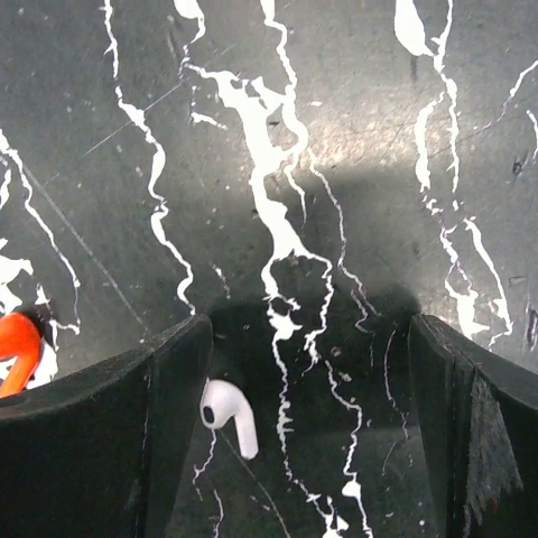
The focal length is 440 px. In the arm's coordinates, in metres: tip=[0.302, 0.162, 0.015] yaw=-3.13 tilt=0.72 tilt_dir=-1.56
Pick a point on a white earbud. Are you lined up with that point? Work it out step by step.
White earbud: pixel (224, 402)
Spot straight below the gripper: (310, 318)
Error right in the image ≈ -0.030 m
Error up in the image ≈ -0.030 m
Image right, in the arm's axes = (cos(yaw), sin(yaw)) = (cos(-3.13), sin(-3.13)) = (-1.000, -0.012)
Image up, in the arm's axes = (-sin(yaw), cos(yaw)) = (0.012, -1.000)
Move = error right × image right + error up × image up = -0.030 × (-1.000, -0.012) + (-0.030) × (0.012, -1.000) = (0.030, 0.030) m
Goal = tip + move = (0.302, 0.162) + (0.030, 0.030) = (0.332, 0.192) m
Length of the move = √(0.030² + 0.030²) = 0.042 m
Lined up (within 0.02 m)? 0.042 ≥ 0.02, so no
